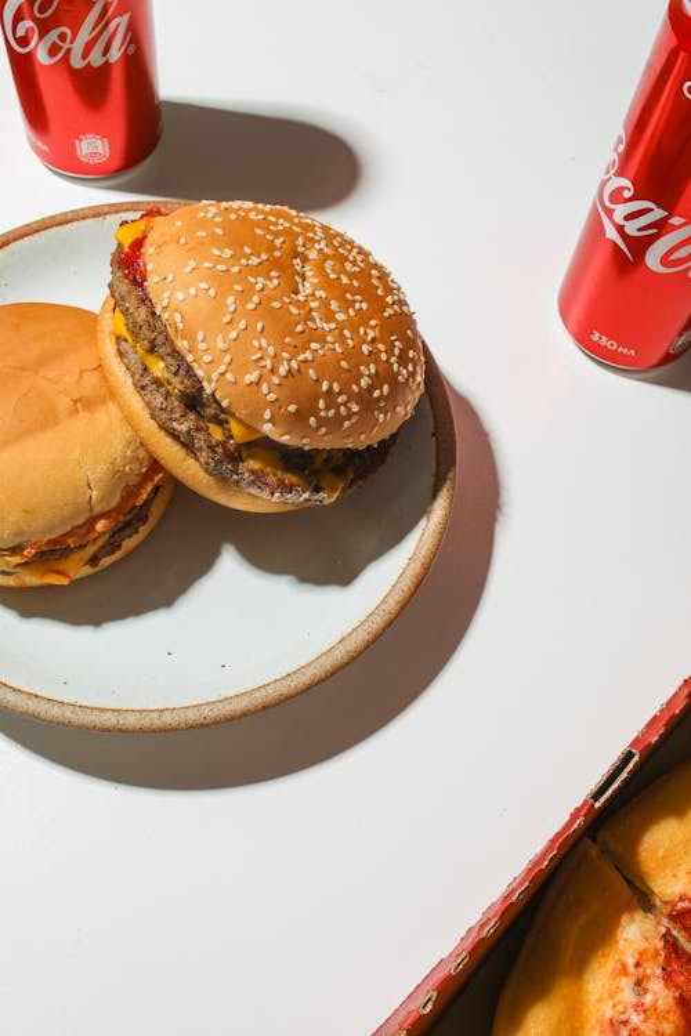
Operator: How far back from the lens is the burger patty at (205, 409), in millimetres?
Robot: It's roughly 530mm from the lens.
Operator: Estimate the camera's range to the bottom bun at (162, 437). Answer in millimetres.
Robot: 531mm from the camera.
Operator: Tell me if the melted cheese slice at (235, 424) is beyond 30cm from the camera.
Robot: yes
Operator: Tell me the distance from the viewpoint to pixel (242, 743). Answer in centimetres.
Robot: It's about 54.4cm away.
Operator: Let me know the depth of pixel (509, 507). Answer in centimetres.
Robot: Looks like 60.2cm.
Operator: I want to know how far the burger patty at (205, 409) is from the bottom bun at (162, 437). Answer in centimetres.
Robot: Around 1.8cm, point to point.
